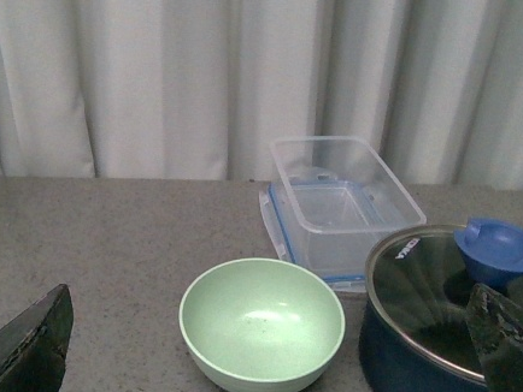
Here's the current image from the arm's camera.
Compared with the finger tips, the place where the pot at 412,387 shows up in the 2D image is lower.
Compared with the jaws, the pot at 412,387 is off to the right.
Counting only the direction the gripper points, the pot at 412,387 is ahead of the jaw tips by 0.150 m.
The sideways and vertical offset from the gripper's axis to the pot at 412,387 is 0.129 m to the right and 0.226 m down.
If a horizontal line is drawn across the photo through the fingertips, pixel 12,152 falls above it.
